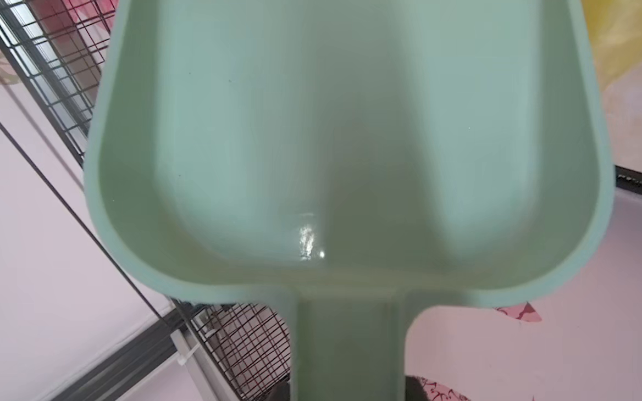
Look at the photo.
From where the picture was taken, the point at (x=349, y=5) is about 13.4 centimeters away.
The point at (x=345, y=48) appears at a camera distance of 13.3 centimeters.
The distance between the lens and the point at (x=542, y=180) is 11.4 centimeters.
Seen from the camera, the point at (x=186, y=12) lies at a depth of 13.2 centimeters.
